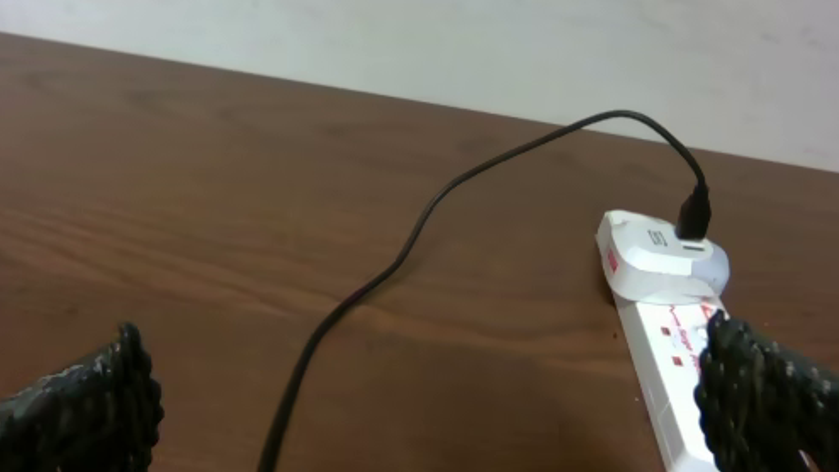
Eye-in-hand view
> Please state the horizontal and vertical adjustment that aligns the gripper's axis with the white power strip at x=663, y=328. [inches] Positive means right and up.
[6, -5]
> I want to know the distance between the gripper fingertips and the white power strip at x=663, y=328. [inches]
11
